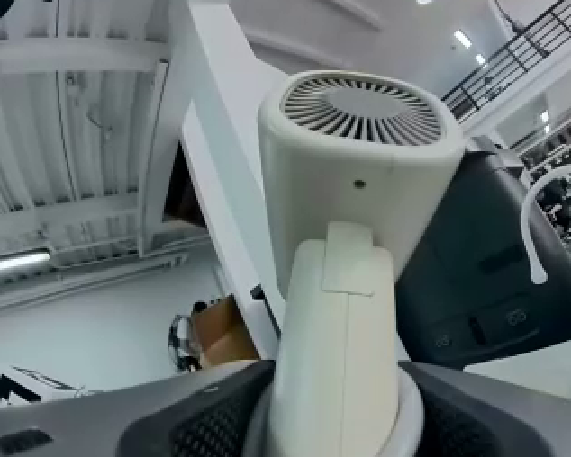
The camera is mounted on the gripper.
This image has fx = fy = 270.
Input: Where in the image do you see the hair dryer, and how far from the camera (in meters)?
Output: <337, 241>, 0.09 m
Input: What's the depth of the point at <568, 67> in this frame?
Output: 2.73 m.
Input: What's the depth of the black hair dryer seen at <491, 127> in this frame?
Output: No black hair dryer in view, so I can't say.
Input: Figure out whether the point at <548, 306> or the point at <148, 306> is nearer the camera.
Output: The point at <548, 306>.
